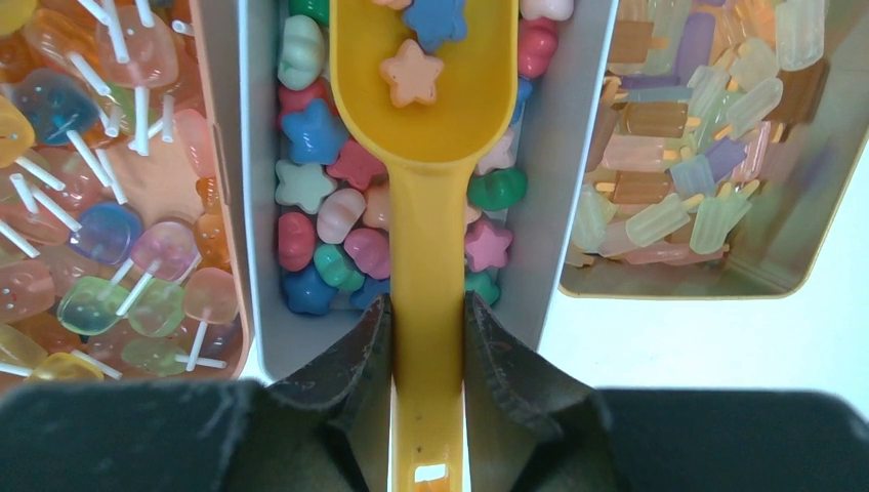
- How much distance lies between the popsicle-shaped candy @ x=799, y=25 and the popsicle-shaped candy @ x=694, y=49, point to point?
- about 0.041 m
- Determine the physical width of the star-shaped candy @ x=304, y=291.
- about 0.023 m
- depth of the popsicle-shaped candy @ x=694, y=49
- about 0.167 m
